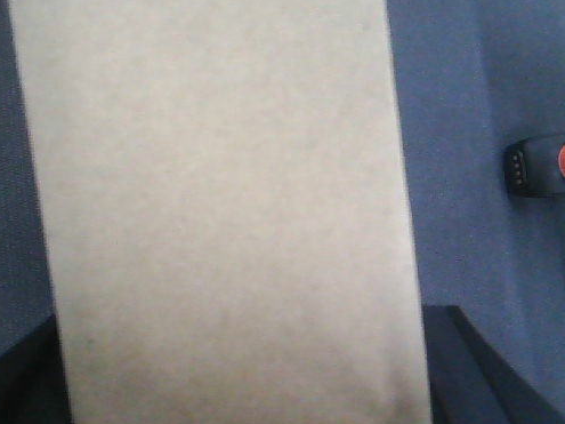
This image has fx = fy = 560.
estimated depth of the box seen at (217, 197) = 7.7 centimetres
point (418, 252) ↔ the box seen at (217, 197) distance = 26.3 centimetres
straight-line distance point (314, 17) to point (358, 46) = 0.7 centimetres
